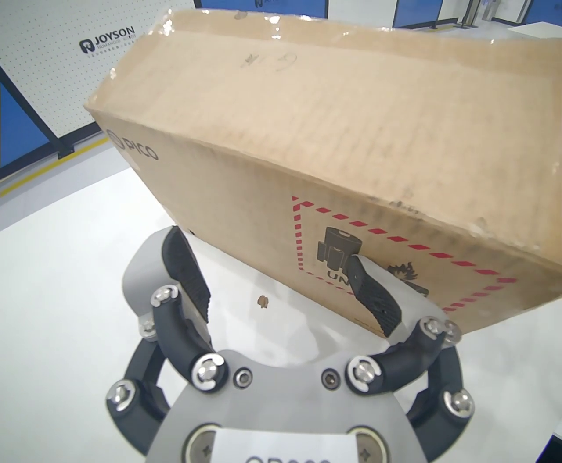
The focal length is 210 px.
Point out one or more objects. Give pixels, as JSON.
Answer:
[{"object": "red dashed marking", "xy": [398, 238]}]

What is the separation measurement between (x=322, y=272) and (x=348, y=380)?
99 mm

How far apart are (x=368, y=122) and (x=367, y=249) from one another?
6.2 cm

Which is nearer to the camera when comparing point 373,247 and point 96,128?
point 373,247

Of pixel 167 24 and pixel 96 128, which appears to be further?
pixel 96 128

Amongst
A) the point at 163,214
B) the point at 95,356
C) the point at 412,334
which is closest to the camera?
the point at 412,334

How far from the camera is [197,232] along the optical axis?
0.808 ft

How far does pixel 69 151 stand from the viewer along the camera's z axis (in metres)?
1.649

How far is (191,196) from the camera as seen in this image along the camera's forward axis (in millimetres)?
175

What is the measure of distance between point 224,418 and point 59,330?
29.9 cm

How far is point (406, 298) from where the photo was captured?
8.5 centimetres

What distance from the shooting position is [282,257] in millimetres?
177

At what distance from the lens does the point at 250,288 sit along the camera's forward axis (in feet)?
0.762

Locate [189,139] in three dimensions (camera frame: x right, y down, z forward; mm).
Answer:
(-52, -50, 110)

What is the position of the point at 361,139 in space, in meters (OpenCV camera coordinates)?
(0.034, -0.042, 0.094)

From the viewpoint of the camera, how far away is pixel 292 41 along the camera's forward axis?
0.407ft

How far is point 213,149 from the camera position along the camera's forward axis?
109mm

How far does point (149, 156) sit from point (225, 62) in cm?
8.8
